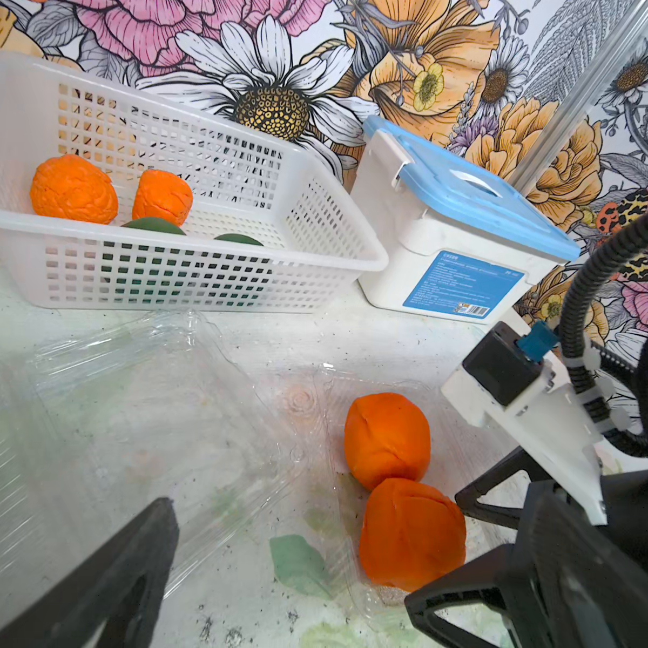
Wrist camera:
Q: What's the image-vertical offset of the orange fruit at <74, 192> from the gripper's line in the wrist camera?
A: It's 3.2 cm up.
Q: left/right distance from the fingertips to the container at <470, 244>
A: My estimate is 14.2 cm to the right.
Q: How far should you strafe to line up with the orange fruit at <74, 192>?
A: From here, 25.3 cm to the left.
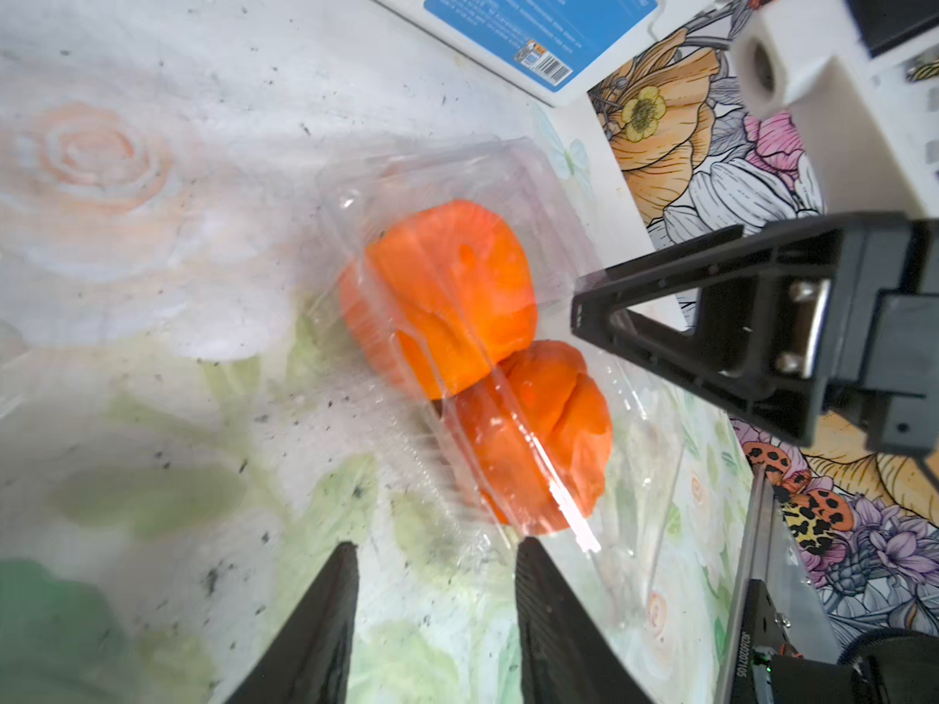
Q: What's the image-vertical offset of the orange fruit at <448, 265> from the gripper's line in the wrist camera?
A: It's 4.8 cm up.
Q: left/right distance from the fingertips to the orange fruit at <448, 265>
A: My estimate is 0.2 cm to the right.
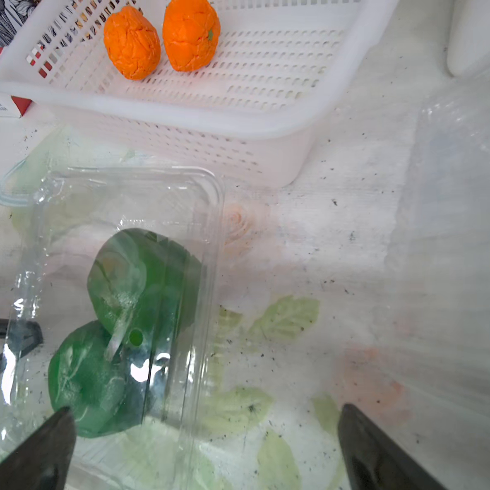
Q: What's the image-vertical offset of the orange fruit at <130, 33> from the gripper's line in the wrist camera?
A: It's 16.0 cm up.
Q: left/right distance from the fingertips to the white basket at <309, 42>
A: My estimate is 10.6 cm to the right.
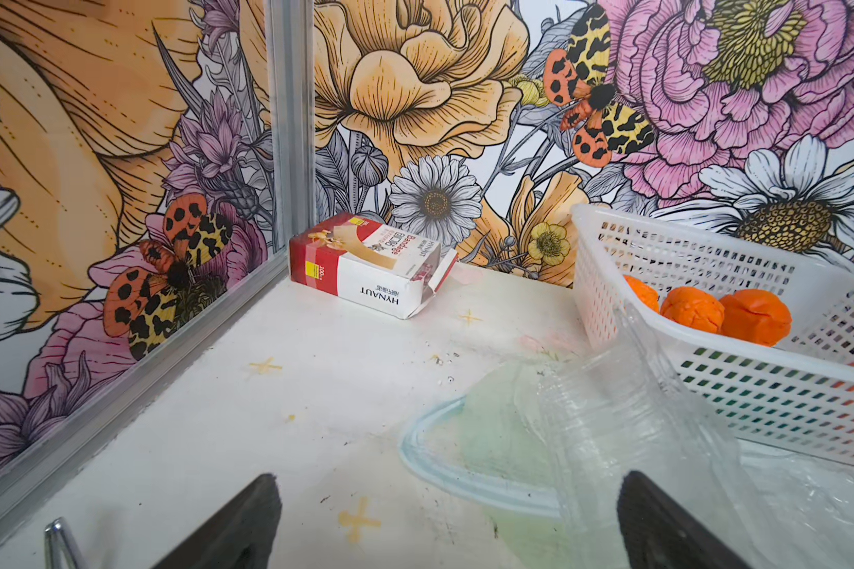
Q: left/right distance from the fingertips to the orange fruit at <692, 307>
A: My estimate is 24.6 cm to the right.
